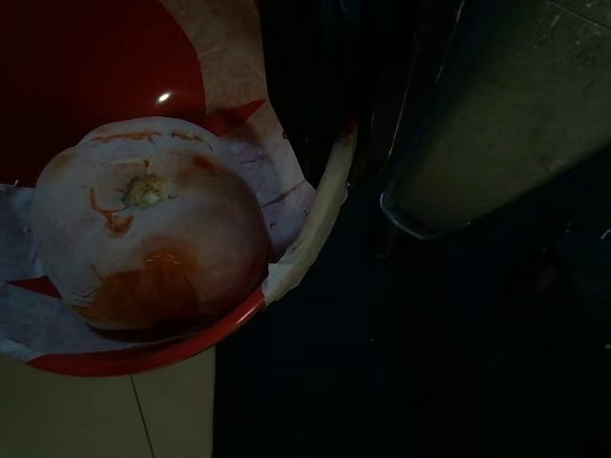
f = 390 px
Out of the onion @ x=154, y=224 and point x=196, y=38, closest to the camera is the onion @ x=154, y=224.
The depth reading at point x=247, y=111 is 0.169 m.
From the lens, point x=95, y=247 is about 0.124 m away.
